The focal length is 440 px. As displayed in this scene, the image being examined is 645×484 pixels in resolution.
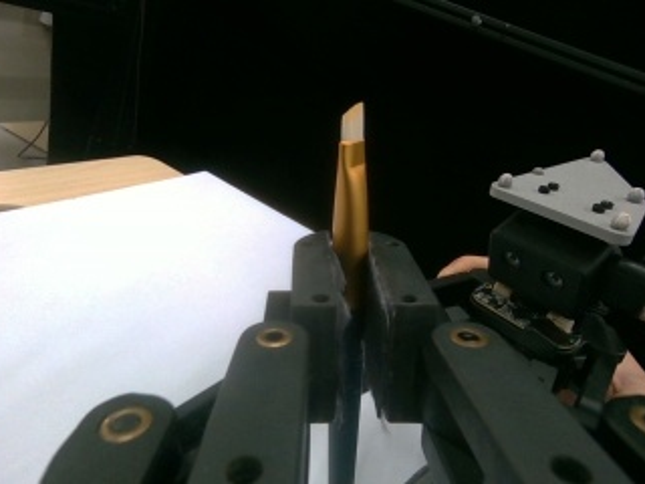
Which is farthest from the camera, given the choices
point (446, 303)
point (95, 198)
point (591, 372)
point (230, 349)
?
point (95, 198)

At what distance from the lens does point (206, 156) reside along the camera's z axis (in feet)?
4.59

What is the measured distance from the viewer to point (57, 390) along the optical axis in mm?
232

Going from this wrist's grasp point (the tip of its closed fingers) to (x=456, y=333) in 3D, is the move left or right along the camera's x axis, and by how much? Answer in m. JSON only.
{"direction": "right", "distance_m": 0.017}

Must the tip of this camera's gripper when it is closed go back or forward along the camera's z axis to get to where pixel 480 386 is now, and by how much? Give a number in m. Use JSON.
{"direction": "back", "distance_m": 0.055}

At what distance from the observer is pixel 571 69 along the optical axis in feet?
3.08

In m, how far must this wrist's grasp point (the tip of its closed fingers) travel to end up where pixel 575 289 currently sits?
0.11

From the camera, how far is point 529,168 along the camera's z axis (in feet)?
3.34

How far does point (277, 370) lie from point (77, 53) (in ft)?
4.56

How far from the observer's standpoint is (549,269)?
179mm

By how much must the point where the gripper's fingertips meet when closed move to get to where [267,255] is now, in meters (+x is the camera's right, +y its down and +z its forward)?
(-0.062, 0.006, 0.332)

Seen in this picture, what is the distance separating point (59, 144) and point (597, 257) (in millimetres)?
1447

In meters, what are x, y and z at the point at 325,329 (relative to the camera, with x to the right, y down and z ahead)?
(0.000, 0.015, 0.077)

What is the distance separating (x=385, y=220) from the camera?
3.956 feet

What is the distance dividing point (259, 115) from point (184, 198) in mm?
852

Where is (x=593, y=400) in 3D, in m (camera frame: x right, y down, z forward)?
(0.096, 0.056, 0.158)

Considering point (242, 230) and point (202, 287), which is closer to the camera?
point (202, 287)

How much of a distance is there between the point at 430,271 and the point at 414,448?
927 millimetres

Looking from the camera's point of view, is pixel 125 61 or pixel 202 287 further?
pixel 125 61

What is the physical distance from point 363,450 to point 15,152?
197.0 centimetres

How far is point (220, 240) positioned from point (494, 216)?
2.713ft

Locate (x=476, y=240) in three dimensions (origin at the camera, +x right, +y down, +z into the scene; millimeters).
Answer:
(385, -3, 1111)

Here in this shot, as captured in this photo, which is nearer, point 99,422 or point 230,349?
point 99,422

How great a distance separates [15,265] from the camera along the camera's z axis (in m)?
0.30

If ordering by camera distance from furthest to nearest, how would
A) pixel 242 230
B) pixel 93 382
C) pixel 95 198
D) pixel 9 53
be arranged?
pixel 9 53
pixel 242 230
pixel 95 198
pixel 93 382

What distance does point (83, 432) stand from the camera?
5.1 centimetres

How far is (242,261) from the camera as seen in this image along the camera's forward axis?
0.42m
